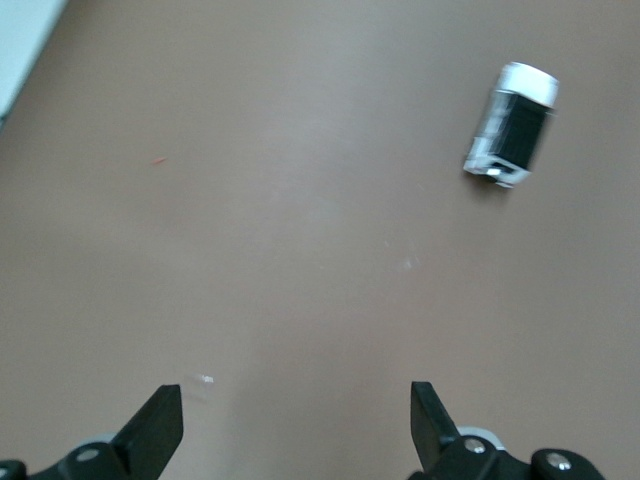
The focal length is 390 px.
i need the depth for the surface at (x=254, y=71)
About 16.0 in

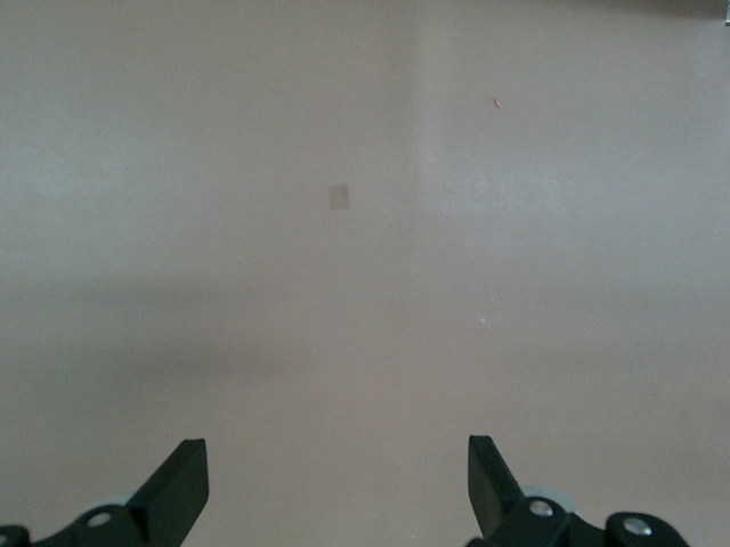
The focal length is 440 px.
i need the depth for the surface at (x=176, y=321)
About 21.7 in

